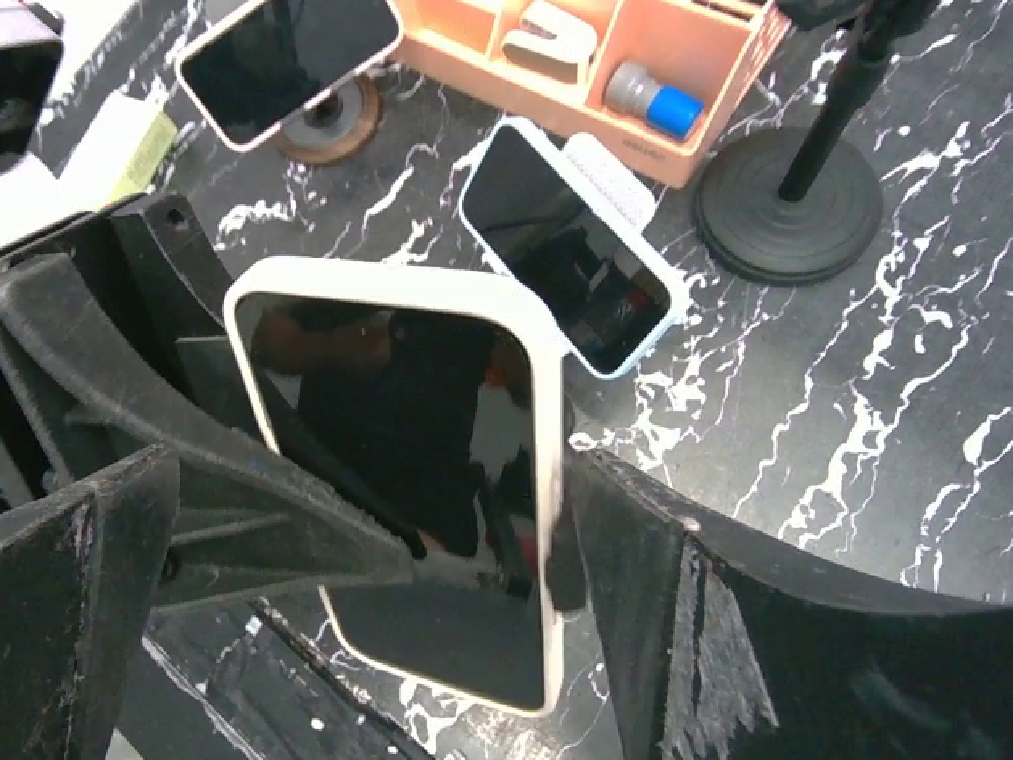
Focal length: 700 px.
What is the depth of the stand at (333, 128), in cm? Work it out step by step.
Real span ~ 8.6 cm
Opposite edges: (290, 157), (380, 98)
Span in the image = sqrt((380 - 290)**2 + (157 - 98)**2) = 108 px
Depth = focal length * real span / span in the image = 700 * 8.6 / 108 = 55.7 cm
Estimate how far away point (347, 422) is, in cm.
16.3
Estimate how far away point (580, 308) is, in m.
0.389
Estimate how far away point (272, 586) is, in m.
0.191
